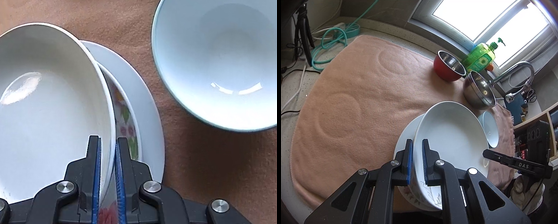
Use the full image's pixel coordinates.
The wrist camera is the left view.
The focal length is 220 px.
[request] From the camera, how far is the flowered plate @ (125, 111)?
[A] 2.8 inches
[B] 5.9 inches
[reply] B
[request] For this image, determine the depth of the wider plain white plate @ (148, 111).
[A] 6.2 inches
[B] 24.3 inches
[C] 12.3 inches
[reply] A
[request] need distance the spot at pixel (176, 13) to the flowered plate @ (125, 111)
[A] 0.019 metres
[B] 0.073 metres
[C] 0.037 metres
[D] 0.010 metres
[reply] B
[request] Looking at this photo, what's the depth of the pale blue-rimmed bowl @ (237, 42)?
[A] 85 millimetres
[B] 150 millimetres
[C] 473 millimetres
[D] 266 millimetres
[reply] B
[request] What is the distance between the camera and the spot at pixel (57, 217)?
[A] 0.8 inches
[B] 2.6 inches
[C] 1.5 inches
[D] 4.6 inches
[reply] B
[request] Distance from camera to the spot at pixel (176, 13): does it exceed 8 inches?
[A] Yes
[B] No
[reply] B
